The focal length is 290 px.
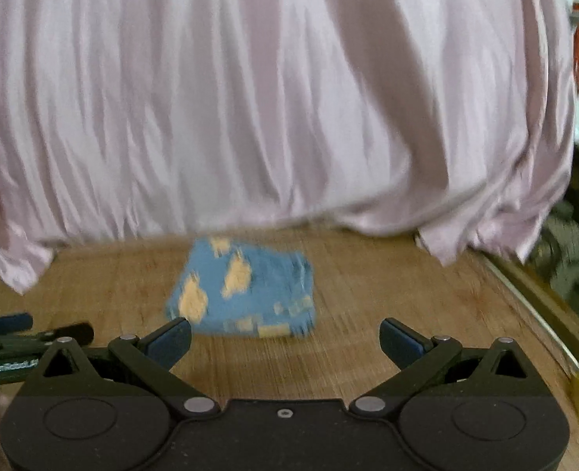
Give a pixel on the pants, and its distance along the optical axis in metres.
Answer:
[243, 289], 0.447 metres

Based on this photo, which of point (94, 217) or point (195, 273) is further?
point (94, 217)

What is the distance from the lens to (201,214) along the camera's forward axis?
2.002 ft

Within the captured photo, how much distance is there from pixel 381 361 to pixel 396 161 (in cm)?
36.8

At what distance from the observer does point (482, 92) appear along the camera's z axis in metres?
0.41

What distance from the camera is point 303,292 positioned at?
0.44m

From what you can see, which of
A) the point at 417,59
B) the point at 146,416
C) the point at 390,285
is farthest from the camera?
the point at 390,285

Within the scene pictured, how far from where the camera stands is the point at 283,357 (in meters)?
0.37

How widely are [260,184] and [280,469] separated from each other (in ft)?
1.92

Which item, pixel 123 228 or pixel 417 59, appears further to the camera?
pixel 123 228

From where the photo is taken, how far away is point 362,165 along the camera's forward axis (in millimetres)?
548

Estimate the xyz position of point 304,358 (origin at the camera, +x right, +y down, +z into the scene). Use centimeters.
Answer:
(2.1, 16.5, 36.7)

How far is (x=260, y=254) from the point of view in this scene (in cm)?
49.2

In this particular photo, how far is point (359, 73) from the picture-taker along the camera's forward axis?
479 mm

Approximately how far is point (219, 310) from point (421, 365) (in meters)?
0.38

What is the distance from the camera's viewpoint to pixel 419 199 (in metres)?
0.53

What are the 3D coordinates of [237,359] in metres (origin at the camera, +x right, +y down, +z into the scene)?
(-0.070, 0.164, 0.360)

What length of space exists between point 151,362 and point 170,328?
0.128 feet
